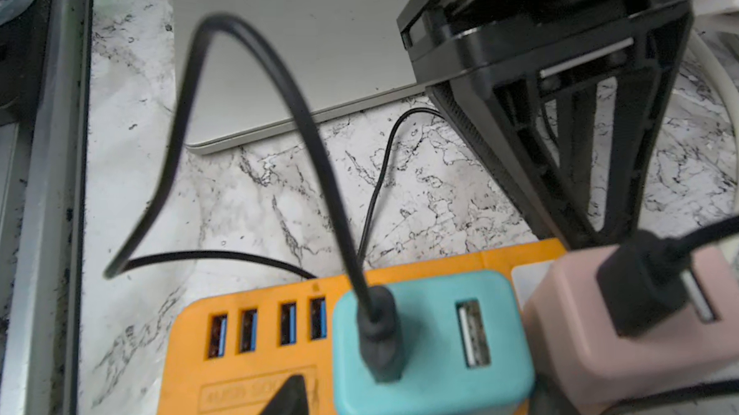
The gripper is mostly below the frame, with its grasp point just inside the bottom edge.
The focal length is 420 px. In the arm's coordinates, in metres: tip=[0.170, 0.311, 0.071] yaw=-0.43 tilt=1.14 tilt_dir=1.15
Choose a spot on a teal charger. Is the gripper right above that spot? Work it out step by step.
Teal charger: at (446, 357)
Spot straight below the gripper: (423, 402)
Gap right in the picture: about 0.004 m
Gap up in the picture: about 0.004 m
Picture right, in the arm's axes = (cos(yaw), sin(yaw)) = (cos(-0.43), sin(-0.43)) = (0.909, -0.417)
Picture up, in the arm's axes = (-sin(yaw), cos(yaw)) = (0.417, 0.909)
Move = gap right * picture right + gap up * picture up = 0.004 * (0.909, -0.417) + 0.004 * (0.417, 0.909) = (0.005, 0.002) m
Goal = tip + move = (0.170, 0.311) + (0.005, 0.002) = (0.175, 0.313) m
Distance to move = sqrt(0.005^2 + 0.002^2) = 0.005 m
Lined up (within 0.02 m)? 0.005 < 0.02, so yes
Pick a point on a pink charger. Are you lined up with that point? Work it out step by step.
Pink charger: at (680, 357)
Spot straight below the gripper: (423, 402)
Gap right in the picture: about 0.051 m
Gap up in the picture: about 0.005 m
Picture right, in the arm's axes = (cos(yaw), sin(yaw)) = (cos(-0.43), sin(-0.43)) = (0.909, -0.417)
Picture up, in the arm's axes = (-sin(yaw), cos(yaw)) = (0.417, 0.909)
Move = gap right * picture right + gap up * picture up = 0.051 * (0.909, -0.417) + 0.005 * (0.417, 0.909) = (0.048, -0.017) m
Goal = tip + move = (0.170, 0.311) + (0.048, -0.017) = (0.218, 0.294) m
Distance to move = sqrt(0.048^2 + (-0.017)^2) = 0.051 m
Lined up (within 0.02 m)? 0.051 >= 0.02, so no
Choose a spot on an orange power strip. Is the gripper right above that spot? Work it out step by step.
Orange power strip: at (251, 384)
Spot straight below the gripper: (423, 402)
Gap right in the picture: about -0.051 m
Gap up in the picture: about 0.008 m
Picture right, in the arm's axes = (cos(yaw), sin(yaw)) = (cos(-0.43), sin(-0.43)) = (0.909, -0.417)
Picture up, in the arm's axes = (-sin(yaw), cos(yaw)) = (0.417, 0.909)
Move = gap right * picture right + gap up * picture up = -0.051 * (0.909, -0.417) + 0.008 * (0.417, 0.909) = (-0.043, 0.029) m
Goal = tip + move = (0.170, 0.311) + (-0.043, 0.029) = (0.127, 0.340) m
Distance to move = sqrt((-0.043)^2 + 0.029^2) = 0.052 m
Lined up (within 0.02 m)? 0.052 >= 0.02, so no
